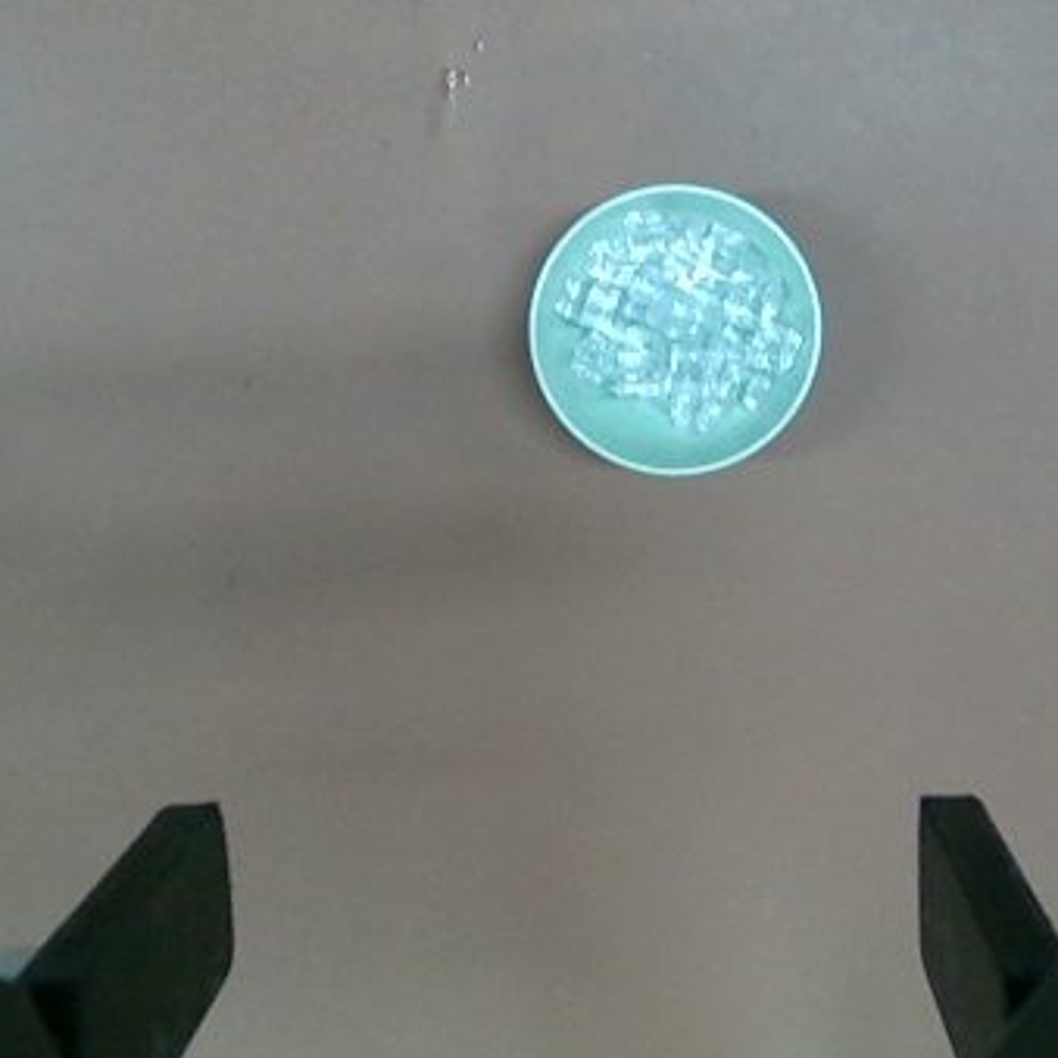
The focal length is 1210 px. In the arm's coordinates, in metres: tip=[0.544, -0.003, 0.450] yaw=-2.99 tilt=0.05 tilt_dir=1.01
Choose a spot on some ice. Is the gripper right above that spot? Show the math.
Ice: at (678, 326)
Spot straight below the gripper: (650, 369)
Gap right in the picture: about 0.014 m
Gap up in the picture: about 0.021 m
Picture right, in the arm's axes = (cos(yaw), sin(yaw)) = (cos(-2.99), sin(-2.99)) = (-0.989, -0.151)
Picture up, in the arm's axes = (-sin(yaw), cos(yaw)) = (0.151, -0.989)
Move = gap right * picture right + gap up * picture up = 0.014 * (-0.989, -0.151) + 0.021 * (0.151, -0.989) = (-0.011, -0.023) m
Goal = tip + move = (0.544, -0.003) + (-0.011, -0.023) = (0.533, -0.026) m
Length of the move = sqrt((-0.011)^2 + (-0.023)^2) = 0.025 m
Lined up (within 0.02 m)? 0.025 >= 0.02, so no
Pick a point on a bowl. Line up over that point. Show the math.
Bowl: at (569, 394)
Spot straight below the gripper: (650, 369)
Gap right in the picture: about -0.039 m
Gap up in the picture: about -0.010 m
Picture right, in the arm's axes = (cos(yaw), sin(yaw)) = (cos(-2.99), sin(-2.99)) = (-0.989, -0.151)
Picture up, in the arm's axes = (-sin(yaw), cos(yaw)) = (0.151, -0.989)
Move = gap right * picture right + gap up * picture up = -0.039 * (-0.989, -0.151) + (-0.010) * (0.151, -0.989) = (0.037, 0.016) m
Goal = tip + move = (0.544, -0.003) + (0.037, 0.016) = (0.581, 0.013) m
Length of the move = sqrt(0.037^2 + 0.016^2) = 0.040 m
Lined up before moving (within 0.02 m)? 0.040 >= 0.02, so no
